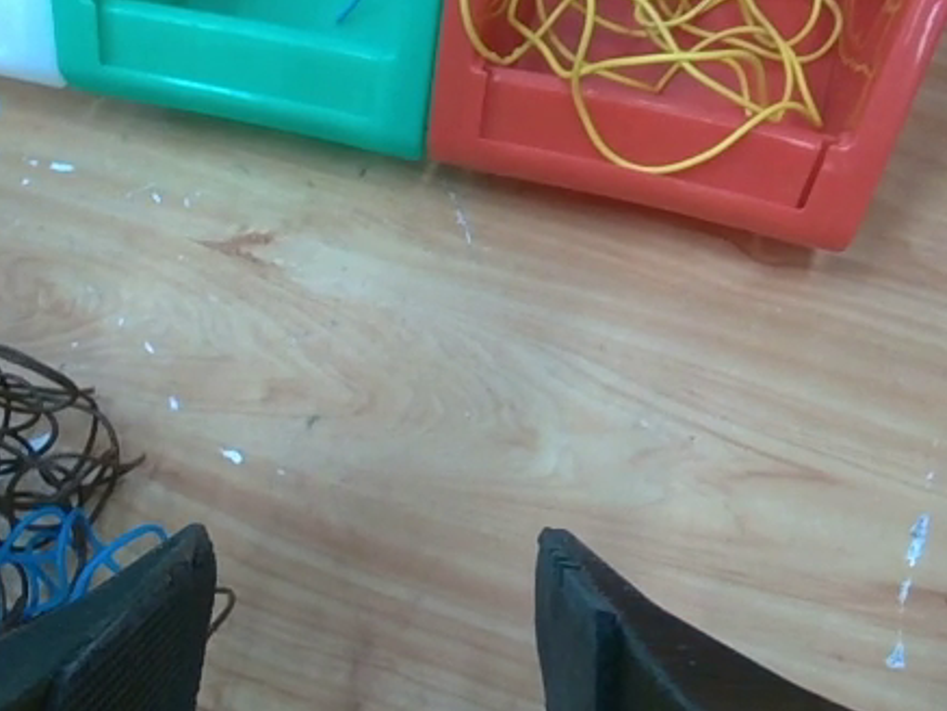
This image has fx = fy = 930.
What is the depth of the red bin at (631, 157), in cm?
23.1
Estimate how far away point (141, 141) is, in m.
0.318
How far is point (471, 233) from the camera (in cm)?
29.2
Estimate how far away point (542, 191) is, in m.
0.294
